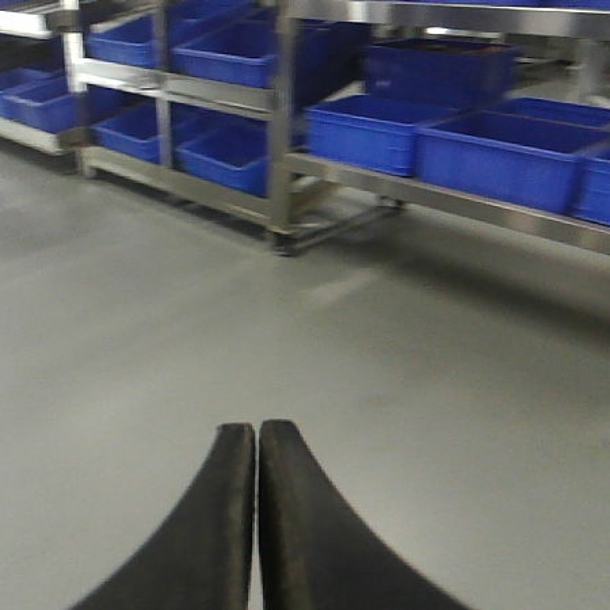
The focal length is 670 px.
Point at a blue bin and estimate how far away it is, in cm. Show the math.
Pixel: (515, 159)
Edges: (419, 143), (579, 171)
Apparent size = √((579 − 419)² + (171 − 143)²) = 162 px
Real size ≈ 46.9 cm
Depth = focal length × real size ÷ apparent size = 670 × 46.9 ÷ 162 = 194.0 cm
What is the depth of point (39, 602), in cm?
119.9
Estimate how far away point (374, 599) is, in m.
0.066
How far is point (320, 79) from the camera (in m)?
2.454
